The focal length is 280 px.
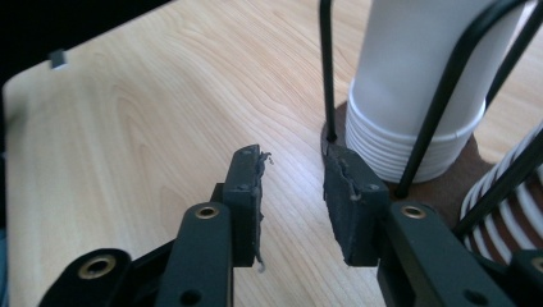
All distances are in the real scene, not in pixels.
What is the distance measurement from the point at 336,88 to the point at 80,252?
253 mm

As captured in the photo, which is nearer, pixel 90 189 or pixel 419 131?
pixel 419 131

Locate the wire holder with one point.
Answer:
[328,70]

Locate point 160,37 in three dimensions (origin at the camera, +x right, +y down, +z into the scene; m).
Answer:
(-0.151, -0.159, 0.380)

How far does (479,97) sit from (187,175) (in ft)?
0.67

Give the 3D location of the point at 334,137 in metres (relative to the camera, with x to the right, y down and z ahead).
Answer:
(0.049, -0.012, 0.213)

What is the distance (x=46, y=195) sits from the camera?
0.25 metres

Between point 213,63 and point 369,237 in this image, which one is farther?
point 213,63

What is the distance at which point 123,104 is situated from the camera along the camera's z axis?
12.04 inches

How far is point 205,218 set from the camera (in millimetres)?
68

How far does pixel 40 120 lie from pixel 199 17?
239 mm

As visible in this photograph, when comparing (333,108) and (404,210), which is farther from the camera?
(333,108)

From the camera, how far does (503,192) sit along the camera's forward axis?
0.11 meters

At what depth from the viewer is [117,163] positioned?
255 mm

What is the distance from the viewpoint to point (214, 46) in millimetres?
343

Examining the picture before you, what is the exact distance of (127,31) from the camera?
409 millimetres

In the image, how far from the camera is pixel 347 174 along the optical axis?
85 millimetres

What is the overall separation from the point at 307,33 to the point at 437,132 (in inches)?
9.00
